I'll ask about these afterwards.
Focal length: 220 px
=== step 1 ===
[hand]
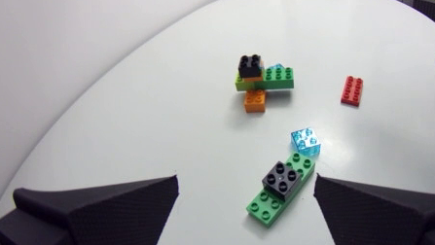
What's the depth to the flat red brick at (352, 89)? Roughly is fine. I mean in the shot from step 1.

About 31 cm.

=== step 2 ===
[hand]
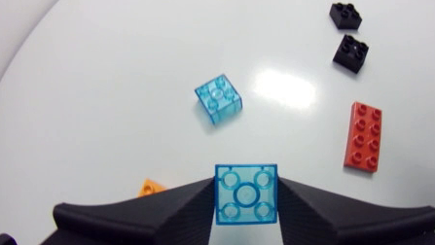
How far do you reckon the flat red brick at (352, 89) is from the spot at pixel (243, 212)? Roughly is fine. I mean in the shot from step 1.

Around 26 cm, point to point.

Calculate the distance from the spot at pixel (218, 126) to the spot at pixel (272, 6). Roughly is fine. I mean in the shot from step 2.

Approximately 18 cm.

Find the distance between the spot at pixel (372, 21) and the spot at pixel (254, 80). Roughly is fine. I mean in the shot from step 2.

Around 20 cm.

